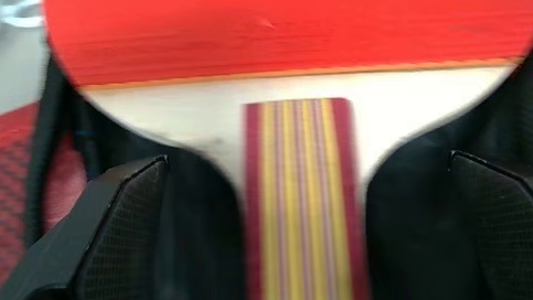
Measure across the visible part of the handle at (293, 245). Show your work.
Real size ≈ 2.5 cm
Edge pixels: (248, 246), (361, 245)
Apparent size = √((361 − 248)² + (246 − 245)²) = 113 px
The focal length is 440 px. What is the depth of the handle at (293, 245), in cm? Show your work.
Distance = focal length × real size ÷ apparent size = 440 × 2.5 ÷ 113 = 9.7 cm
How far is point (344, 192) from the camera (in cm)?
9.9
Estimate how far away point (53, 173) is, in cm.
13.3
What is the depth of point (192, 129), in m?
0.111
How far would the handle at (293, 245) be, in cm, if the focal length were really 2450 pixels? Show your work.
Distance = focal length × real size ÷ apparent size = 2450 × 2.5 ÷ 113 = 54.2 cm
